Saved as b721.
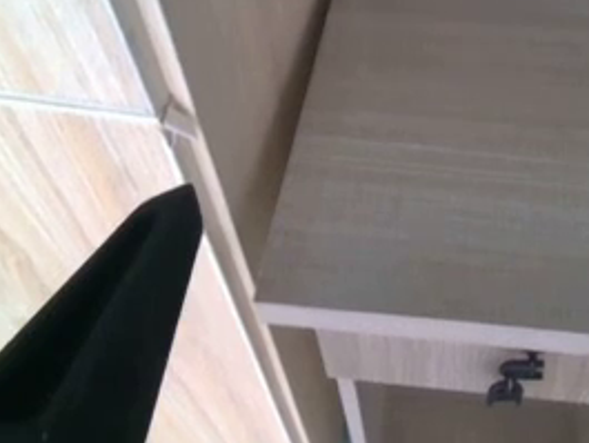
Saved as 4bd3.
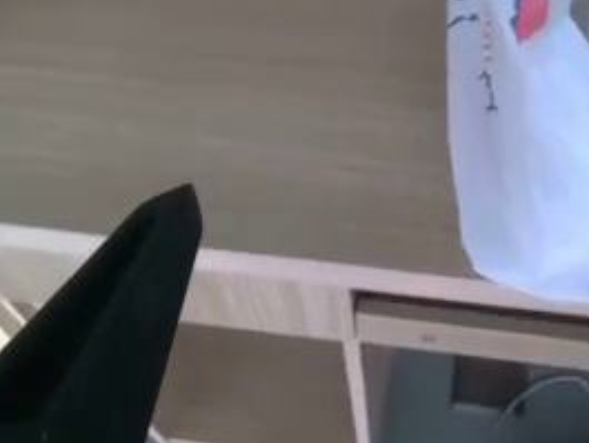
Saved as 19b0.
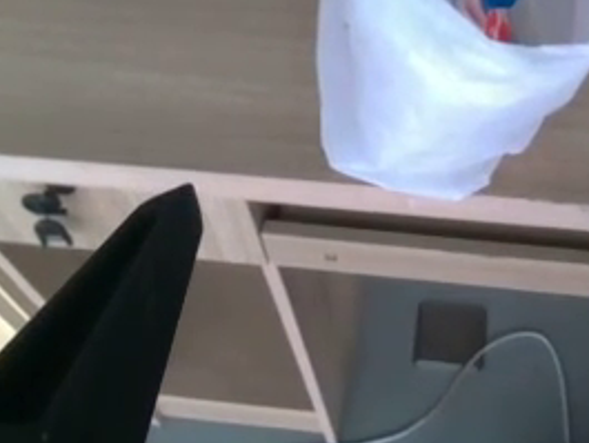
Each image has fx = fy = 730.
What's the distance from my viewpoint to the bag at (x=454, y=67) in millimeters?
357 mm
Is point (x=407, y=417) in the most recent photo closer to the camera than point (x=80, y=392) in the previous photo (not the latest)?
No
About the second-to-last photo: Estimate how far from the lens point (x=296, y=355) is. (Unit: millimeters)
1053 mm
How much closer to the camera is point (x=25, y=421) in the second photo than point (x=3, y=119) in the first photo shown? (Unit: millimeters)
327 mm
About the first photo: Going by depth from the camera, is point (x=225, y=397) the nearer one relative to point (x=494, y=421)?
Yes
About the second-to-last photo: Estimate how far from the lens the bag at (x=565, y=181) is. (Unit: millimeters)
334 mm
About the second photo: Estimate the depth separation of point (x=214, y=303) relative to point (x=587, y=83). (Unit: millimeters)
260 mm
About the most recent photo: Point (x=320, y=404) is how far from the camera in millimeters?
960 mm
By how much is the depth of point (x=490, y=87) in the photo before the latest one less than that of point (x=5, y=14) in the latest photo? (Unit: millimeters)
216 mm
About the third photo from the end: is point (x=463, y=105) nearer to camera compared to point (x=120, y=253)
No
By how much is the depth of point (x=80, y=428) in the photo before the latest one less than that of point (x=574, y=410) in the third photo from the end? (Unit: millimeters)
863 mm
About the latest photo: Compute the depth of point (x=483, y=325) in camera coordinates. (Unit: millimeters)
1165 mm
